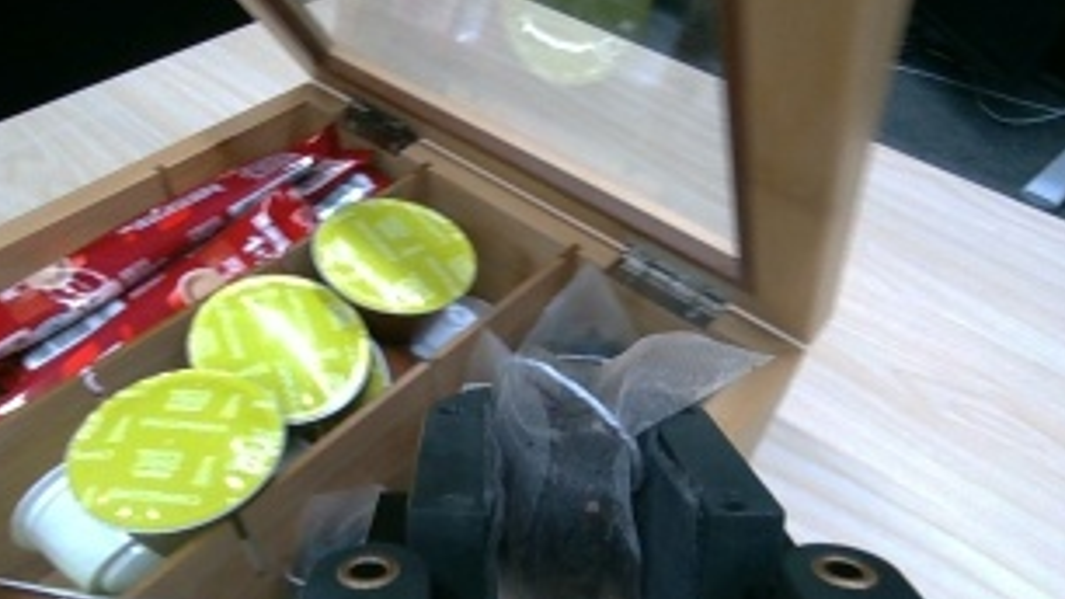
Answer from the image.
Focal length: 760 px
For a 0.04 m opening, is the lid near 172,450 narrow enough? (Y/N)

N

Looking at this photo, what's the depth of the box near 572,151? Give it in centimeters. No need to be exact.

23 cm

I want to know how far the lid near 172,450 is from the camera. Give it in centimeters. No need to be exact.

19 cm

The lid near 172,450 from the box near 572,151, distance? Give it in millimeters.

145 mm

